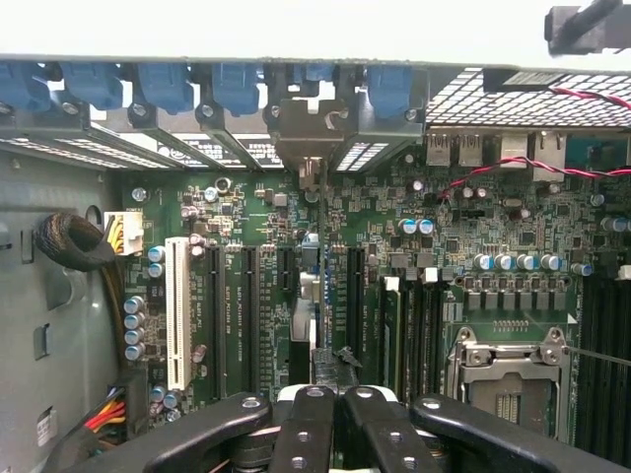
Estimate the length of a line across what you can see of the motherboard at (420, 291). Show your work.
Physical size ≈ 27.2 cm
Opposite edges: (126, 280), (580, 297)
Size in pixels = √((580 - 126)² + (297 - 280)²) = 454 px
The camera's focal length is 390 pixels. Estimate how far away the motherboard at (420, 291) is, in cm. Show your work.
Distance = focal length × physical size / size in pixels = 390 × 27.2 / 454 = 23.4 cm
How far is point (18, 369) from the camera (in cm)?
15.6
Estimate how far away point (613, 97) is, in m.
0.117
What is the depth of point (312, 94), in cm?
11.5
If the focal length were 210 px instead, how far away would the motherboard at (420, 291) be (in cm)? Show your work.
Distance = focal length × physical size / size in pixels = 210 × 27.2 / 454 = 12.6 cm
